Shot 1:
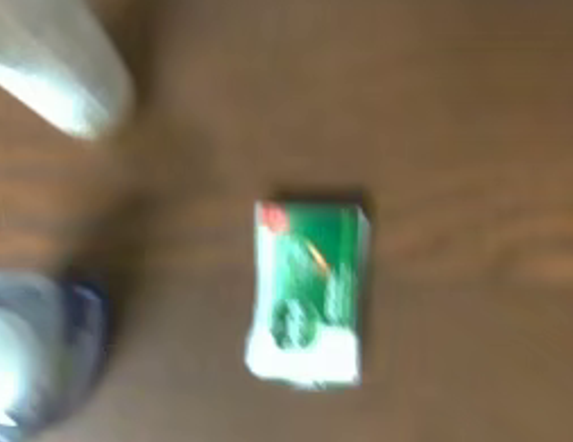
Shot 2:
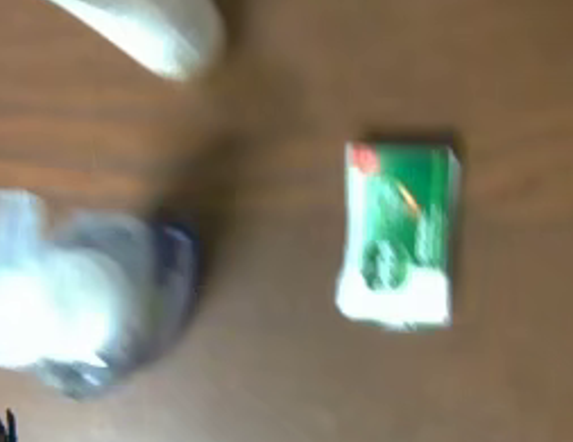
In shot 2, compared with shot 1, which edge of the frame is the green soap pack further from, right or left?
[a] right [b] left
b
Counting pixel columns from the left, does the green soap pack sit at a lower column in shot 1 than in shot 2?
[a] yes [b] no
a
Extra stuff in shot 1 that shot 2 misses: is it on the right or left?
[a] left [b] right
b
